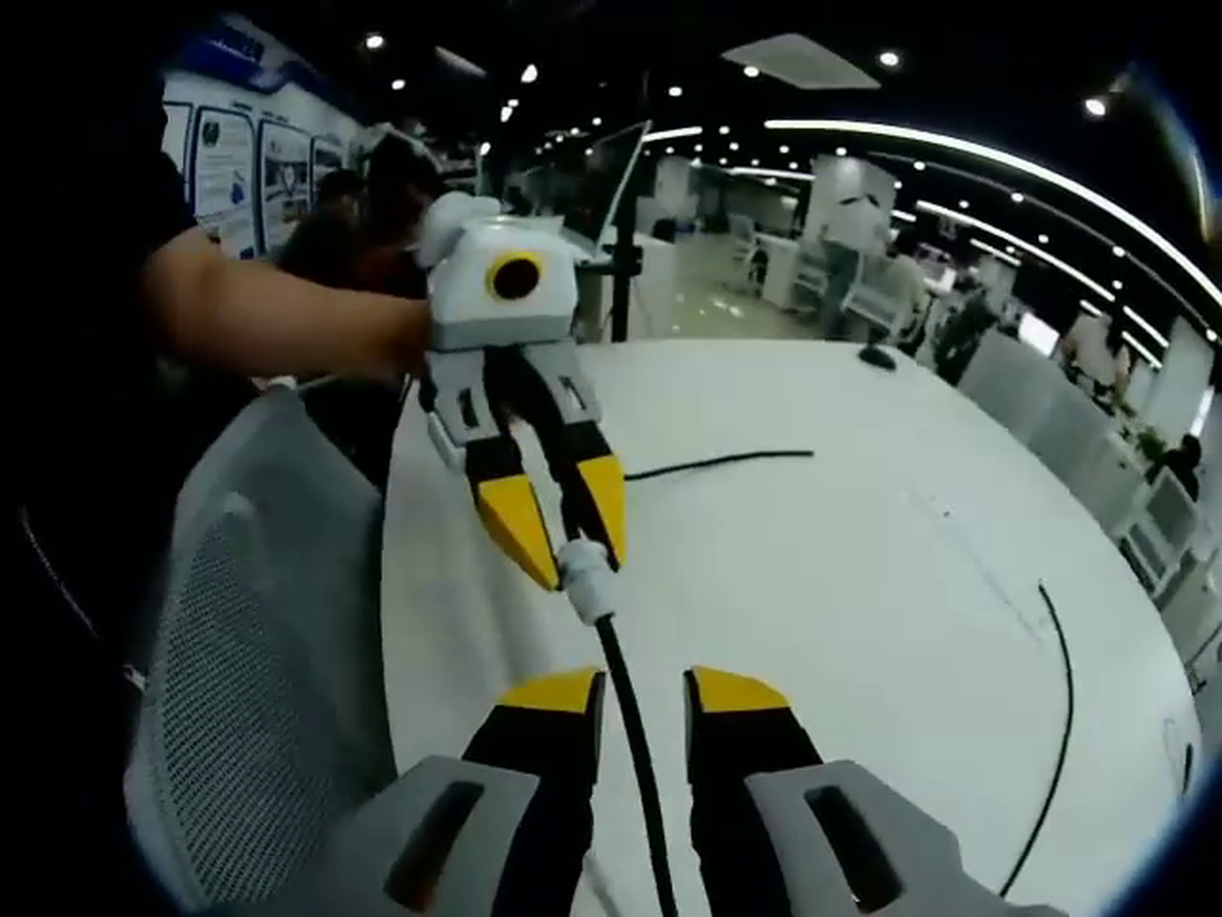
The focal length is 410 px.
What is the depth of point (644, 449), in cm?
44.1
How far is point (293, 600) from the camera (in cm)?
19.3
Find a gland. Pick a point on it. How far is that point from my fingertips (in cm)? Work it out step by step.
Where the fingertips would meet: pixel (637, 659), depth: about 12.5 cm
Gland: pixel (585, 570), depth: about 14.7 cm
Forward = object depth - fingertip depth = 14.7 - 12.5 = 2.2 cm
Right of the fingertips: about -1.9 cm
Down from the fingertips: about -2.6 cm
Distance = sqrt(forward^2 + right^2 + down^2) = sqrt(2.2^2 + (-1.9)^2 + (-2.6)^2) = 3.9 cm
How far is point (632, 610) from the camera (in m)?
0.284
